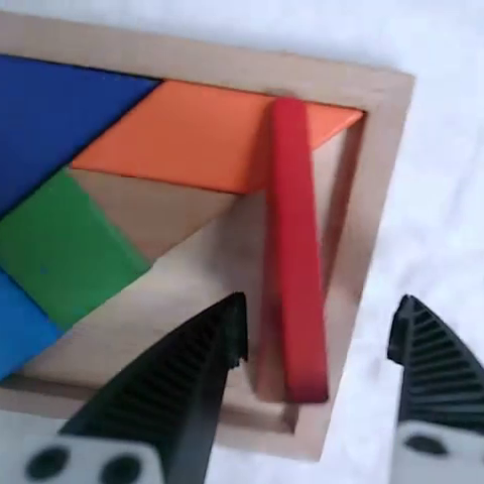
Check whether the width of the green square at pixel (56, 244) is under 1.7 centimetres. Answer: No.
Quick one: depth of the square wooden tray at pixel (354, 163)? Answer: About 11.6 centimetres.
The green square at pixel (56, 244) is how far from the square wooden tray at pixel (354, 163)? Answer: About 8.3 centimetres.
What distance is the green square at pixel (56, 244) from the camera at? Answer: About 12.5 centimetres.
